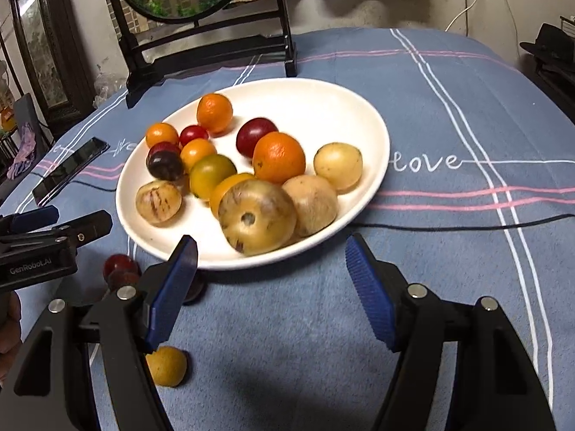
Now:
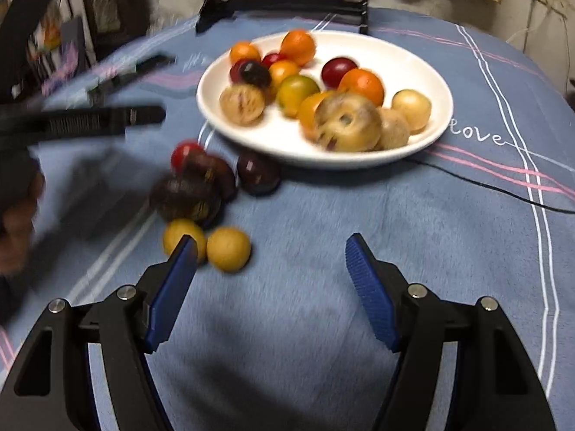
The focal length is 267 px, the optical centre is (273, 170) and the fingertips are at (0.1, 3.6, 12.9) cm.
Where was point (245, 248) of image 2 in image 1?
[181, 364]
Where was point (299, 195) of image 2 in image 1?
[227, 297]
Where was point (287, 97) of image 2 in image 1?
[199, 188]
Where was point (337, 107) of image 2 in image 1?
[237, 205]
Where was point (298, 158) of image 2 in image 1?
[215, 265]
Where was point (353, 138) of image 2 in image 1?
[259, 238]
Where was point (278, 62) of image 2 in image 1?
[191, 141]
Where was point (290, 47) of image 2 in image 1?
[204, 115]
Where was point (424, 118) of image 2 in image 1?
[354, 172]
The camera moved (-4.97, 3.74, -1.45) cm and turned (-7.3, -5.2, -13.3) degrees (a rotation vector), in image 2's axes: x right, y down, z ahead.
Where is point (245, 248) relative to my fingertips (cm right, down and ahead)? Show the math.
Same point in image 1: (181, 364)
Lens distortion: too large to triangulate
Depth by eye ≈ 14.5 cm
Right of the camera ≈ -1.6 cm
Down from the camera ≈ 4.4 cm
From the fingertips = (right, down, depth) - fingertips = (-1.6, 4.4, 14.5) - (0.1, 3.6, 12.9) = (-1.7, 0.8, 1.6) cm
Between the fingers? maybe
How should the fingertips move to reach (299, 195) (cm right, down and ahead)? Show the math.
Same point in image 1: (227, 297)
Lens distortion: too large to triangulate
Depth by eye ≈ 18.6 cm
Right of the camera = (x - centre x) × depth / focal length = (299 - 273) × 18.6 / 267 = 1.8 cm
Down from the camera = (y - centre y) × depth / focal length = (195 - 170) × 18.6 / 267 = 1.7 cm
From the fingertips = (right, down, depth) - fingertips = (1.8, 1.7, 18.6) - (0.1, 3.6, 12.9) = (1.7, -1.9, 5.7) cm
Between the fingers? no
